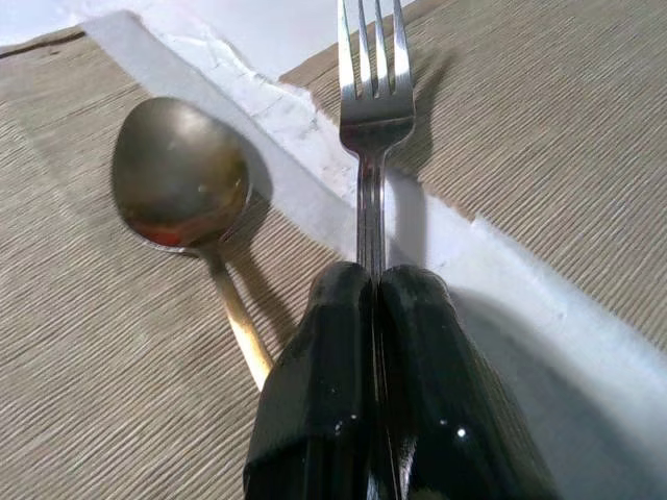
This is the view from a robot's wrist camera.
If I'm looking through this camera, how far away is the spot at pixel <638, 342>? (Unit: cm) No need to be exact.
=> ~10 centimeters
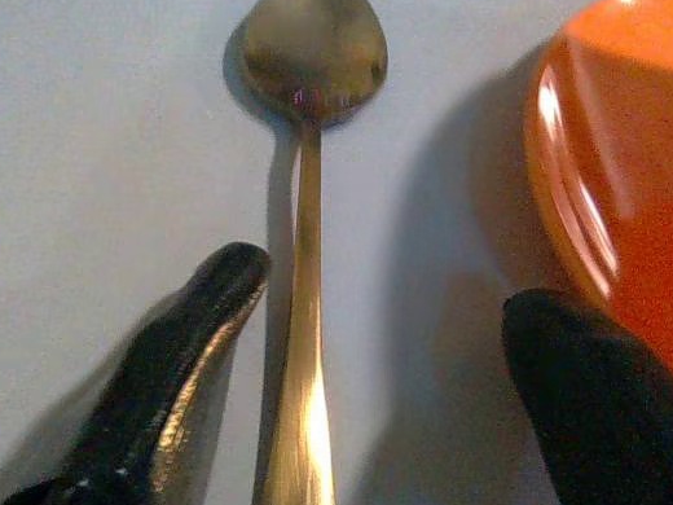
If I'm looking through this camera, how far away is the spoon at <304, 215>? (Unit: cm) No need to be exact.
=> ~11 centimeters
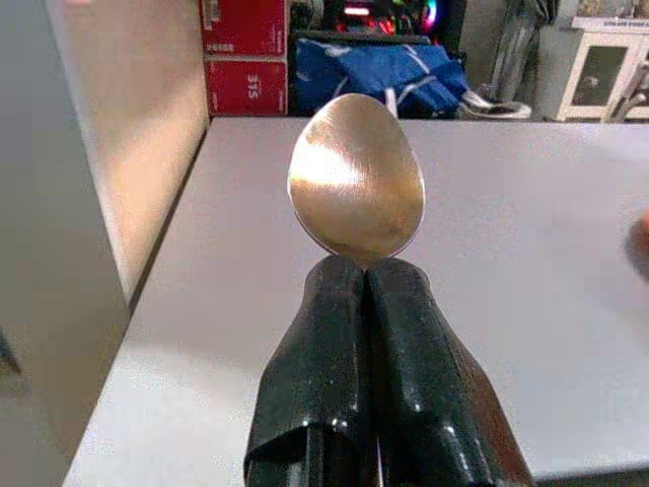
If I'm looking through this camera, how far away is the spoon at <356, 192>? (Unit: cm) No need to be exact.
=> ~13 centimeters
